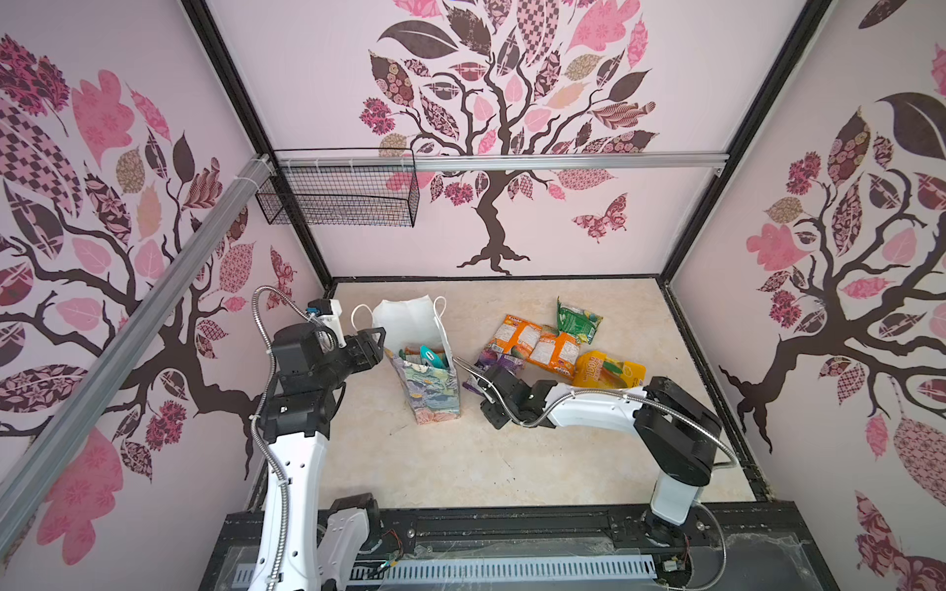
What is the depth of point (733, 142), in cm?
91.1
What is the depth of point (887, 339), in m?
0.602
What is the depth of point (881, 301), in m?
0.608
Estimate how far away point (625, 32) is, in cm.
74.6
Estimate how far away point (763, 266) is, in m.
0.862
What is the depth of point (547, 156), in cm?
95.0
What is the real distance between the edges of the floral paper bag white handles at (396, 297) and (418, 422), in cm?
31.5
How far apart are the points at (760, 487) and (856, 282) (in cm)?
50.4
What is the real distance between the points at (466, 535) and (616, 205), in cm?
97.5
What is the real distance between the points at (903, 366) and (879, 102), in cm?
44.8
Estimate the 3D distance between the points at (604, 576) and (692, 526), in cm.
21.9
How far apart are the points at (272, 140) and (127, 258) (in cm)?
48.4
